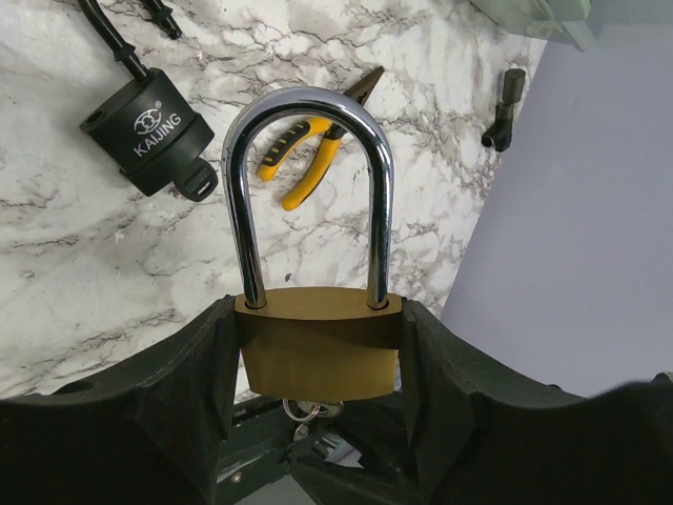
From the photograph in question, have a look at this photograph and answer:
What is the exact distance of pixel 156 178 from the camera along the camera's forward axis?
0.777 ft

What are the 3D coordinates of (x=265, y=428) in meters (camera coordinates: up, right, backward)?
(-0.199, -0.087, -0.477)

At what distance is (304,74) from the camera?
1.059 ft

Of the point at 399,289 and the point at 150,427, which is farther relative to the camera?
the point at 399,289

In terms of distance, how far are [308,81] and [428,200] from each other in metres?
0.28

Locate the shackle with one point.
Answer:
(305, 110)

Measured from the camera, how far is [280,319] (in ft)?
0.43

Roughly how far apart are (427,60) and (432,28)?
3.0 cm

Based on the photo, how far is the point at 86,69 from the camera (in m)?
0.21

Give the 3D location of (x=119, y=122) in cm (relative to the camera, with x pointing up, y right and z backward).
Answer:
(7.0, -11.5, -21.3)

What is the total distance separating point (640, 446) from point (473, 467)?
0.04 metres

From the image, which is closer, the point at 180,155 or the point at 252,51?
the point at 180,155

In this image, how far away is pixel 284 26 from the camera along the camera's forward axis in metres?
0.29

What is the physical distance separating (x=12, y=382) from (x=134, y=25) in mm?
220

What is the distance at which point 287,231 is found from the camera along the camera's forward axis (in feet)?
1.24

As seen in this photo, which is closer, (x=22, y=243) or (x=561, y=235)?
(x=22, y=243)

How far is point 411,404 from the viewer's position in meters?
0.12

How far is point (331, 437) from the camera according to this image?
592 millimetres

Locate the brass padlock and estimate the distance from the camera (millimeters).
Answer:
[317, 352], 134 millimeters
